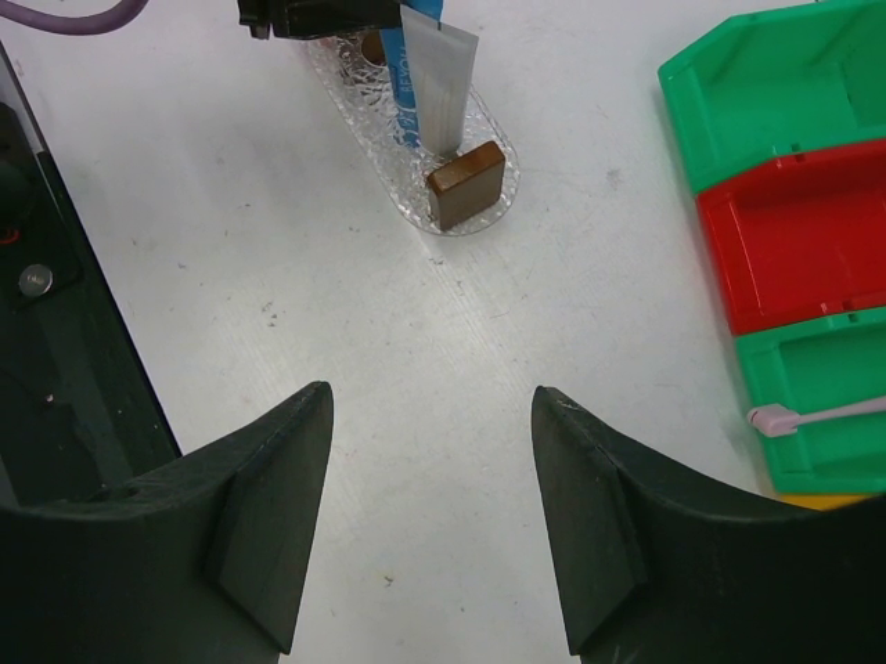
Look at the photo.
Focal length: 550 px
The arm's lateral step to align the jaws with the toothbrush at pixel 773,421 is twenty-four centimetres to the right.
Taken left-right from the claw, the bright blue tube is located three centimetres to the left.
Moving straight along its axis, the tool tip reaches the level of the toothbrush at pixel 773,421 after eleven centimetres.
